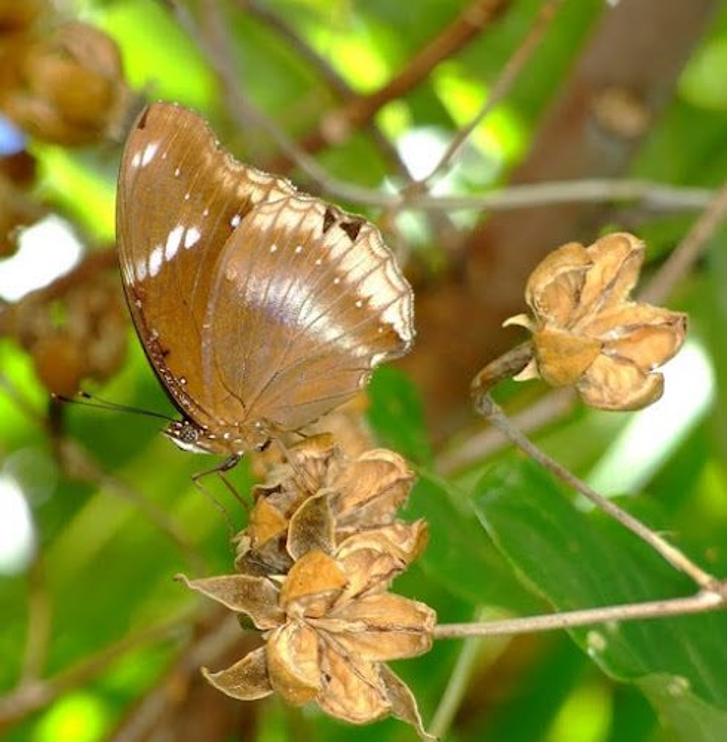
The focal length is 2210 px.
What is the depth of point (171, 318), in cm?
25.9
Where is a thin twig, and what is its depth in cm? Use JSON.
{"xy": [597, 499], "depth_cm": 23.3}
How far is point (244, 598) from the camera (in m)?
0.23
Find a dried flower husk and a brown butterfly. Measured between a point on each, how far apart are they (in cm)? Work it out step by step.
Dried flower husk: pixel (598, 325), depth ≈ 24.0 cm
Brown butterfly: pixel (248, 290), depth ≈ 26.3 cm
Offset in the image plane ≈ 4.0 cm
Depth offset = 26.3 − 24.0 = 2.3 cm
Distance = √(offset in the image plane² + depth offset²) = √(4.0² + 2.3²) = 4.6 cm
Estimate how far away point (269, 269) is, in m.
0.26
